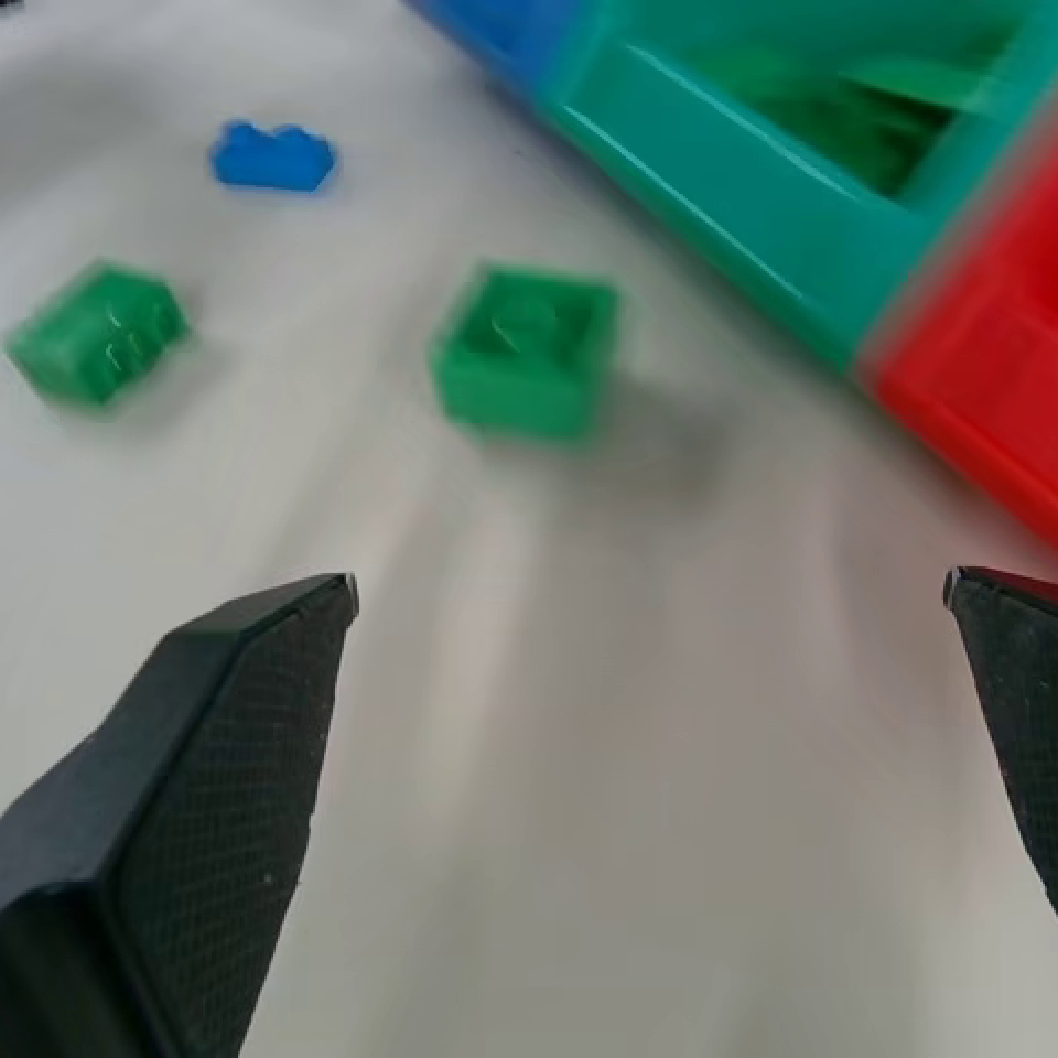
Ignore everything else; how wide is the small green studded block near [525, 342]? Approximately 3.5 centimetres.
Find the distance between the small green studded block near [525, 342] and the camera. It's about 17.7 centimetres away.
